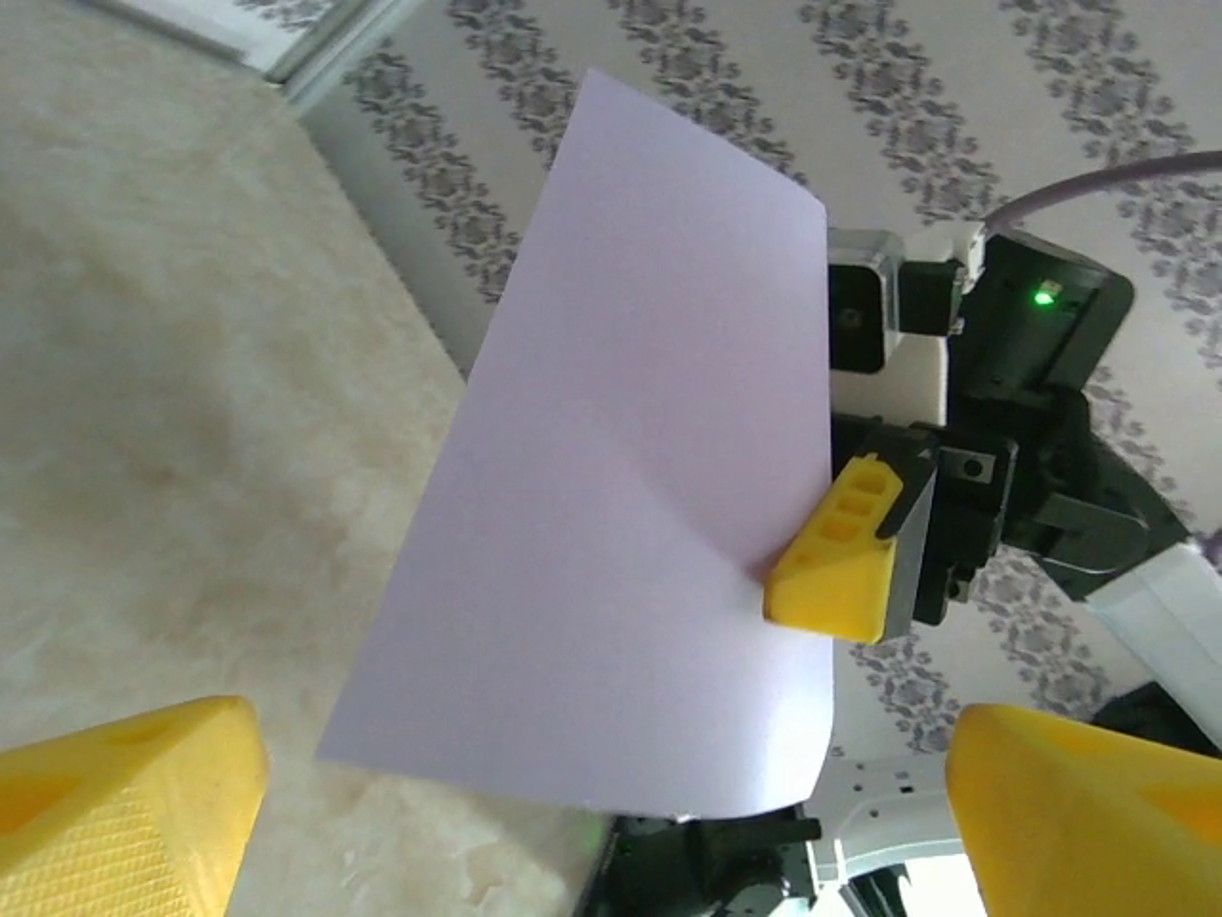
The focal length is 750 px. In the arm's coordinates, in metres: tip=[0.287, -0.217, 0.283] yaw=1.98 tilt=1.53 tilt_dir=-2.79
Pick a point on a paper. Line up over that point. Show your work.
Paper: at (569, 650)
Spot straight below the gripper: below the picture
Offset right in the picture ≈ 0.037 m
Offset up in the picture ≈ 0.071 m
Picture right, in the arm's axes = (cos(yaw), sin(yaw)) = (cos(1.98), sin(1.98)) = (-0.398, 0.917)
Picture up, in the arm's axes = (-sin(yaw), cos(yaw)) = (-0.917, -0.398)
Move = offset right × picture right + offset up × picture up = 0.037 × (-0.398, 0.917) + 0.071 × (-0.917, -0.398) = (-0.080, 0.006) m
Target = tip + move = (0.287, -0.217) + (-0.080, 0.006) = (0.207, -0.211) m
Distance to move = √((-0.080)² + 0.006²) = 0.080 m
Lined up already (within 0.02 m)? 0.080 ≥ 0.02, so no
